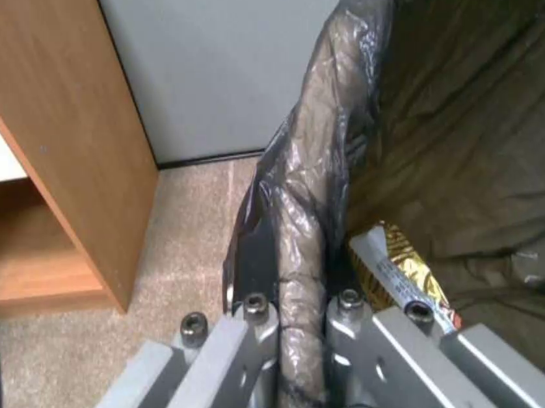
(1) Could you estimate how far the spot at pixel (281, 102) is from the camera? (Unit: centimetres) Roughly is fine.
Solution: 71 centimetres
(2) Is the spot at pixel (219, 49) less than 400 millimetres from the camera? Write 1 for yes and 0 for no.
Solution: 0
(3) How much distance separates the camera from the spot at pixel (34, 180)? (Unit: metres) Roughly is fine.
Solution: 0.41 metres
